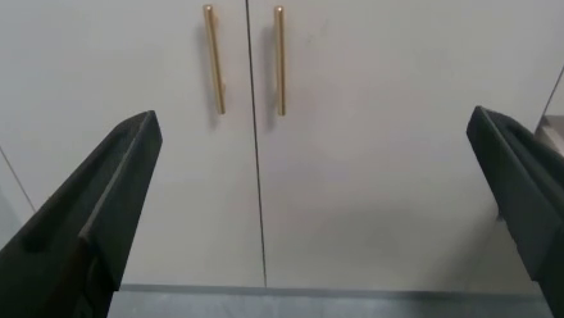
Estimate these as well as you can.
<question>Is the distance from the camera to the spot at pixel (459, 16) smaller than the distance from the camera to the spot at pixel (554, 109)?</question>
<answer>Yes</answer>
<question>How far back from the lens is the cabinet doors @ (390, 96) in metres?</question>
<answer>Roughly 0.568 m</answer>
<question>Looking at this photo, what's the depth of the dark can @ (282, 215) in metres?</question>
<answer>Not in the image</answer>
